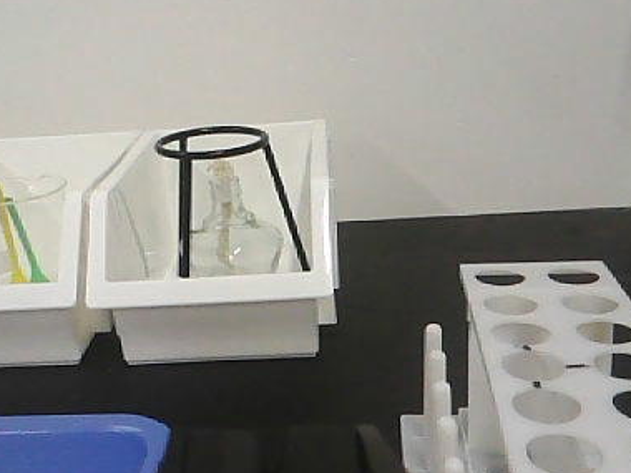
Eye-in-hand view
Would pixel (203, 32) be farther from the viewpoint than pixel (512, 414)? True or false?
=> True
how about pixel (472, 107), is it farther than 30 centimetres from the camera
True or false?
=> True
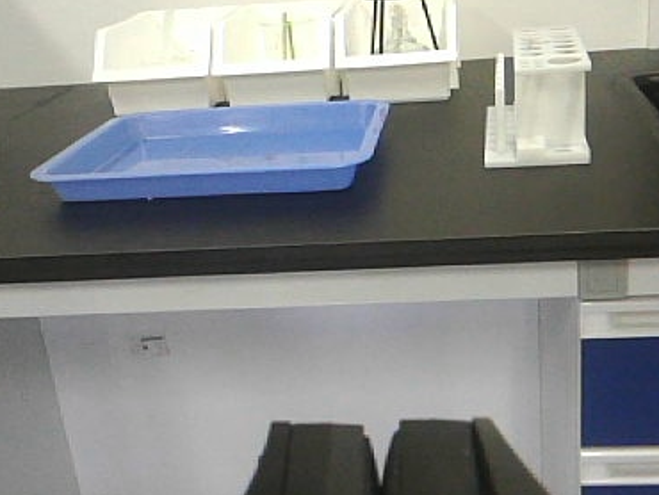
Would pixel (130, 125) be farther from the viewpoint than pixel (376, 259)? True or false?
=> True
how about pixel (157, 305), is it farther than 100 centimetres from the camera
True or false?
=> False
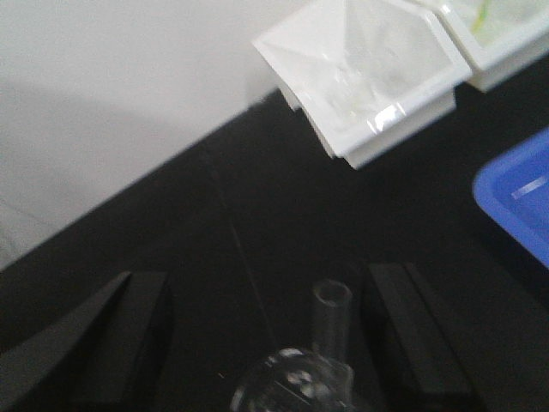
Would pixel (358, 281) be farther from the viewpoint than pixel (268, 157)? True or false?
=> False
how about pixel (425, 318), is it farther than 20 centimetres from the camera
True or false?
=> False
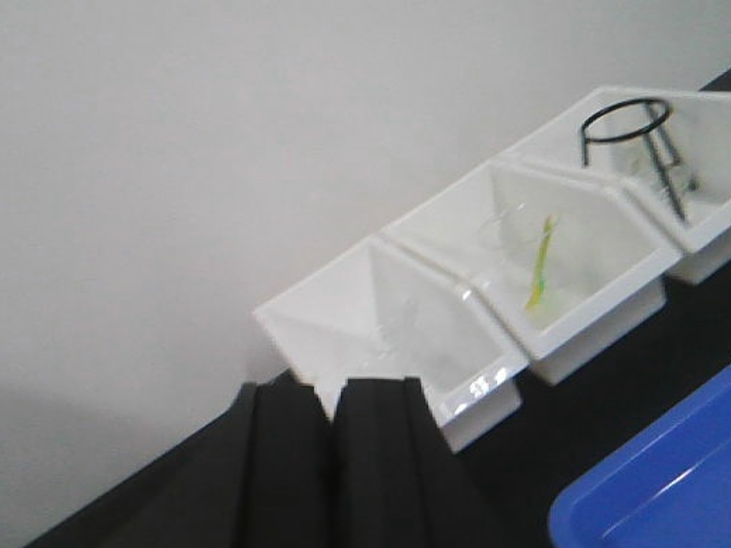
Would pixel (595, 481) be farther from the viewpoint than pixel (113, 189)? True or false?
=> False
how about pixel (30, 362), is it farther than 100 centimetres from the camera
True or false?
=> False
